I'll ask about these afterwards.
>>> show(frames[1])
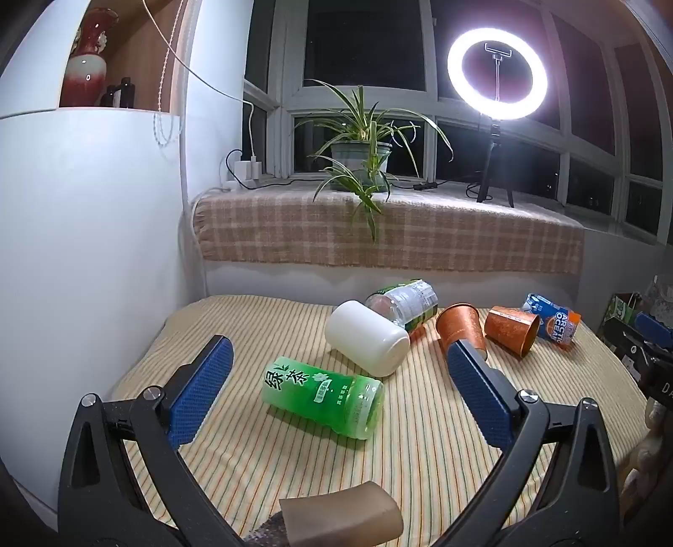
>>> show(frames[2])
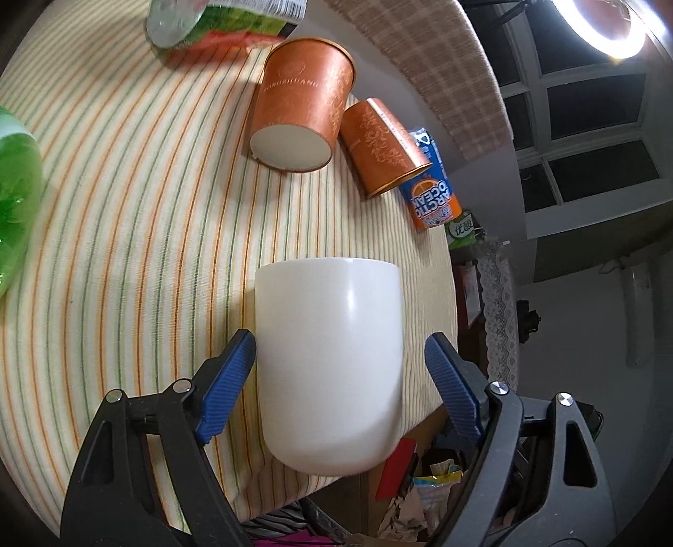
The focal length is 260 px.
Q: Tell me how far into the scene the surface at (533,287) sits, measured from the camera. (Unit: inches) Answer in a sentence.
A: From the lens, the surface at (533,287) is about 72.6 in away.
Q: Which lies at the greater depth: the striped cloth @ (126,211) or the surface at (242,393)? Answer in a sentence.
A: In terms of distance to the camera, between the striped cloth @ (126,211) and the surface at (242,393) the larger belongs to the surface at (242,393).
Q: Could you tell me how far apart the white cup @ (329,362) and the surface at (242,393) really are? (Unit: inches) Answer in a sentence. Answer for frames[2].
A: Measured point to point, the white cup @ (329,362) and the surface at (242,393) are 2.5 in apart.
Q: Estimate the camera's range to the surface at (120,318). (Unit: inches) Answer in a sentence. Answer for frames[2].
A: The distance from the camera to the surface at (120,318) comes out to 3.1 in.
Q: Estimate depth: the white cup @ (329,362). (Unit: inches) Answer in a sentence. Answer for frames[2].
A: Seen from the camera, the white cup @ (329,362) lies at a depth of 3.5 in.
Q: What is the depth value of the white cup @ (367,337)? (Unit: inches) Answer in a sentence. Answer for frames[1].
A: Relative to the camera, the white cup @ (367,337) sits at a depth of 11.7 in.
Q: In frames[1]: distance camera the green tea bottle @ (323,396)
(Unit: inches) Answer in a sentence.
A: The depth of the green tea bottle @ (323,396) is 8.6 in.
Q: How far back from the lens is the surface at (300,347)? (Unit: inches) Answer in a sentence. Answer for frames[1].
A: The surface at (300,347) sits 14.4 in from the camera.
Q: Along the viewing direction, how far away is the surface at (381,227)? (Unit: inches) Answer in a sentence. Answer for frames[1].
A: From where the picture was taken, the surface at (381,227) is about 18.5 in away.
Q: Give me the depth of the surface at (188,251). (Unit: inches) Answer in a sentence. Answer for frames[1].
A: The depth at the surface at (188,251) is 19.9 in.
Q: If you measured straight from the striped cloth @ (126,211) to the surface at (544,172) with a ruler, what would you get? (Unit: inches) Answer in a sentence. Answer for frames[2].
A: The straight-line distance between the striped cloth @ (126,211) and the surface at (544,172) is 86.1 in.
